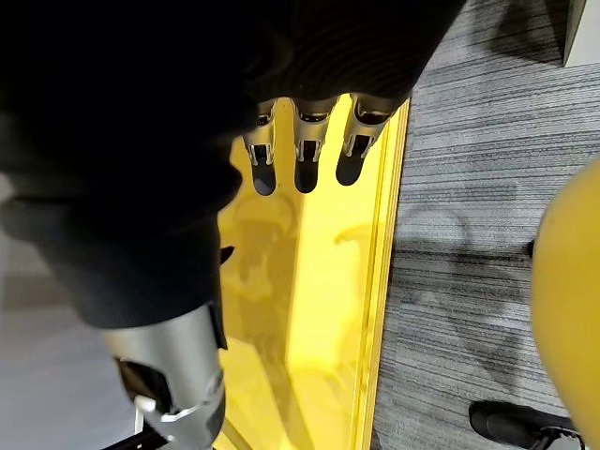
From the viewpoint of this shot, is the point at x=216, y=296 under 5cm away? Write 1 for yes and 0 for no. 0
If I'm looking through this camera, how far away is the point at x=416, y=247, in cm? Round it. Approximately 57cm.
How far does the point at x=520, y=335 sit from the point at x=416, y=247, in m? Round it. They're about 0.22m apart.
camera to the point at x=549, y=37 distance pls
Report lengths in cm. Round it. 45cm from the camera.
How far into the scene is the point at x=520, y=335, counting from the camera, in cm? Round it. The depth is 47cm.
